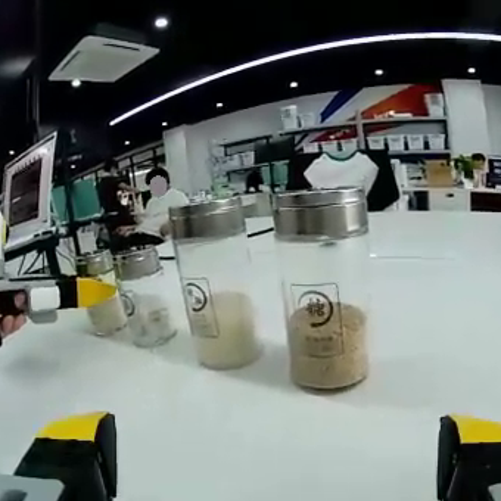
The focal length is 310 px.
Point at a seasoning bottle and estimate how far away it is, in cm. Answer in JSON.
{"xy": [137, 265], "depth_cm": 24.7}
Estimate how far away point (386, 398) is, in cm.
17.0
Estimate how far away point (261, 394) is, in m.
0.192
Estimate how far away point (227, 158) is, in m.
5.413
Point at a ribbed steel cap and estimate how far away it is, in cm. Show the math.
Pixel: (307, 214)
Edge pixels: (273, 217), (365, 211)
Span in pixels = √((365 - 273)² + (217 - 211)²) = 92 px
Real span ≈ 5.0 cm
Distance = focal length · real span / span in pixels = 310 · 5.0 / 92 = 16.8 cm
